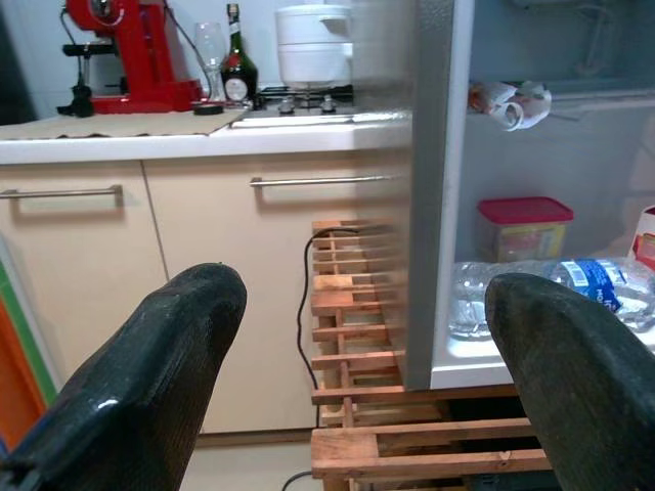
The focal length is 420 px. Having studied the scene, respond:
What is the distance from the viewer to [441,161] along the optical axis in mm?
280

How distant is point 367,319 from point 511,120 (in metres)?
0.262

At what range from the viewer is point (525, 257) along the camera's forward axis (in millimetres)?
464

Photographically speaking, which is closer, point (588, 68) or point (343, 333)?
point (343, 333)

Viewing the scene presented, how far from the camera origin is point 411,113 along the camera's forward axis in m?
0.269

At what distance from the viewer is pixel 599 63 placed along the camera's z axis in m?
0.579

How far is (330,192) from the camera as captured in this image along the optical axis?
2.454ft

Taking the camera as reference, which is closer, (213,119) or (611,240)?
(611,240)

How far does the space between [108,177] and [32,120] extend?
1.675 ft

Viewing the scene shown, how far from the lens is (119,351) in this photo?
2.43 inches

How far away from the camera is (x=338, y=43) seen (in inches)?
36.27

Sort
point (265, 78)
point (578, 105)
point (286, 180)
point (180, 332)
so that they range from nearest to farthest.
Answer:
point (180, 332) < point (578, 105) < point (286, 180) < point (265, 78)

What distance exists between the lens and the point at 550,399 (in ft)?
0.253

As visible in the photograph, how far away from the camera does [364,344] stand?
0.456 meters

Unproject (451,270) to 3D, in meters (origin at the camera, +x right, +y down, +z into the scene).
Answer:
(0.091, 0.019, 0.319)

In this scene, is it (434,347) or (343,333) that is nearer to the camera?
(434,347)

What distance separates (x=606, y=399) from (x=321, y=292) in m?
0.474

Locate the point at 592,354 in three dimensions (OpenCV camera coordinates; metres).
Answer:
(0.041, 0.017, 0.065)

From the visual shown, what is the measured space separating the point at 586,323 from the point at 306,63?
96.6 cm

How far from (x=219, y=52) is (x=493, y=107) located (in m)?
0.900

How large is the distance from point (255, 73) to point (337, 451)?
95.6 centimetres

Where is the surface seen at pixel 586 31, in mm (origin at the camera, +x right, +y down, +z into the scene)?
(344, -291, 561)

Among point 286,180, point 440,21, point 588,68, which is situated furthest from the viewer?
point 286,180
